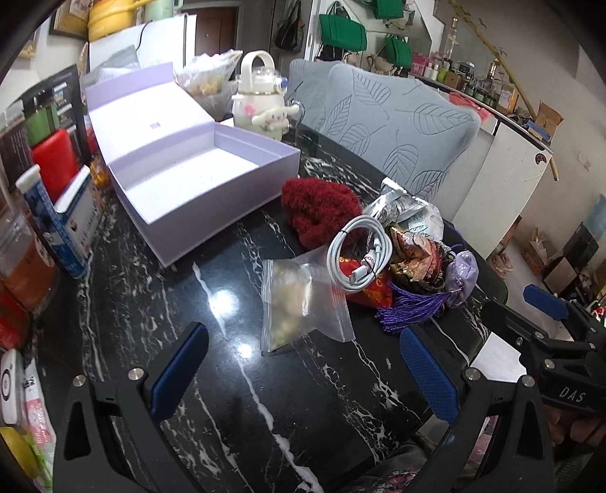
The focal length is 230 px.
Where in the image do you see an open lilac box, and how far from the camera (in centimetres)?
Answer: column 189, row 171, 33.9 cm
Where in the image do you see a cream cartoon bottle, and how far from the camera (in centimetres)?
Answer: column 261, row 102, 32.5 cm
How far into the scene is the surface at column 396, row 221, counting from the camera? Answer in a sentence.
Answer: The surface at column 396, row 221 lies at roughly 23.8 cm from the camera.
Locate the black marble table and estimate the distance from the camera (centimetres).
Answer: column 212, row 379, 15.3 cm
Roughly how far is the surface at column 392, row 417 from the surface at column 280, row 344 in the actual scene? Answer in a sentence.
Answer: The surface at column 392, row 417 and the surface at column 280, row 344 sit about 11.3 cm from each other.
